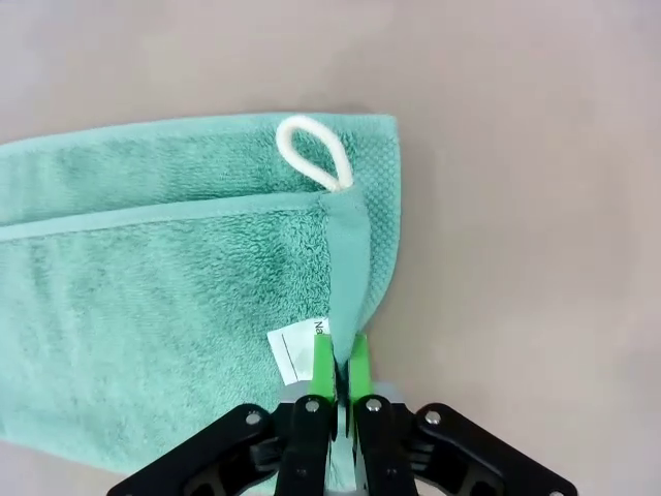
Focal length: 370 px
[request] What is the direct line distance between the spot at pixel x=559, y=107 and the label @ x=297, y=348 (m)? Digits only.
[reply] 0.16
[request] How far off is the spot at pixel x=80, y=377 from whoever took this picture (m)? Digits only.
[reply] 0.16
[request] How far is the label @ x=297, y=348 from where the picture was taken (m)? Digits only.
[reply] 0.15
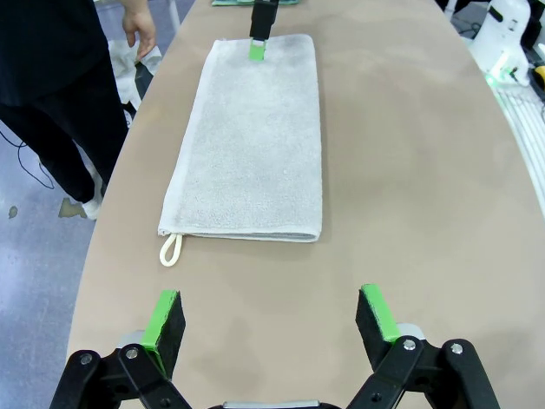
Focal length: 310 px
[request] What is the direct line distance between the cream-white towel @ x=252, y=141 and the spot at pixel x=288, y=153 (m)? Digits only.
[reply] 0.05
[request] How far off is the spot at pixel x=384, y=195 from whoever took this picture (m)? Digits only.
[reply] 0.35
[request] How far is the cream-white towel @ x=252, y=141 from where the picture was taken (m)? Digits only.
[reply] 0.39
